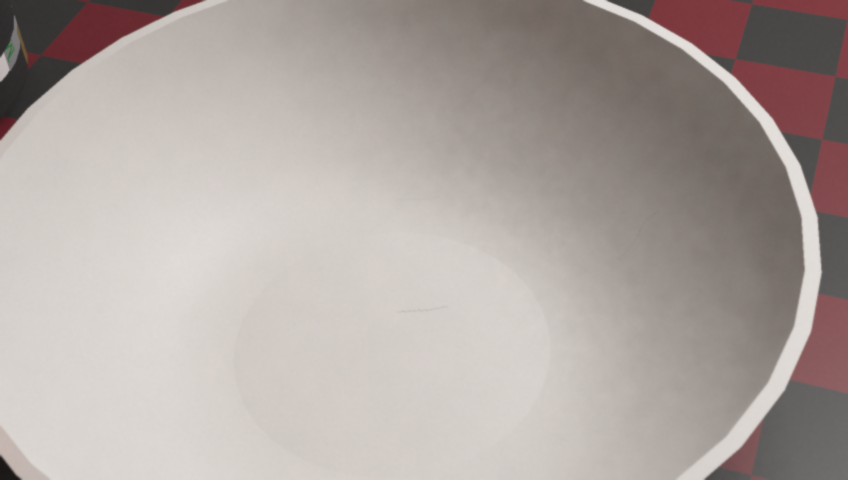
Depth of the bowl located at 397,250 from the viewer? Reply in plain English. The depth is 12.3 inches.
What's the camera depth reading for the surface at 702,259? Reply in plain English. Somewhere near 11.1 inches.
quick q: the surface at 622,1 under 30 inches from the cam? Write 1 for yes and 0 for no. 1
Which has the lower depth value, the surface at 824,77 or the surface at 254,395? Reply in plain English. Should be the surface at 254,395.
